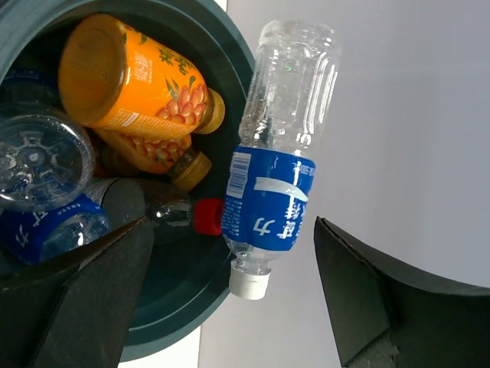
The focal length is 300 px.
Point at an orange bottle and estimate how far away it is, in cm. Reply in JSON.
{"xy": [123, 82], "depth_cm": 15.9}
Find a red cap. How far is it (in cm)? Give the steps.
Pixel: (208, 208)
Opposite edges: (208, 198), (208, 234)
Apparent size = 234 - 198 = 36 px
True size: about 3.2 cm
Depth = focal length * true size / apparent size = 300 * 3.2 / 36 = 26.7 cm
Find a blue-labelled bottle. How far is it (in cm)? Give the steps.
Pixel: (295, 73)
Opposite edges: (243, 297), (306, 23)
Apparent size = sqrt((306 - 243)^2 + (297 - 23)^2) = 281 px
True size: about 20.7 cm
Depth = focal length * true size / apparent size = 300 * 20.7 / 281 = 22.1 cm
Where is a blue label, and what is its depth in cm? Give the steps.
Pixel: (269, 183)
Opposite edges: (253, 245), (276, 152)
Apparent size = sqrt((276 - 253)^2 + (245 - 152)^2) = 96 px
True size: about 7.0 cm
Depth = focal length * true size / apparent size = 300 * 7.0 / 96 = 21.9 cm
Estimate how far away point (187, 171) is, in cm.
27.4
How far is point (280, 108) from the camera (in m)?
0.223
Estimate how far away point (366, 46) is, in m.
0.453
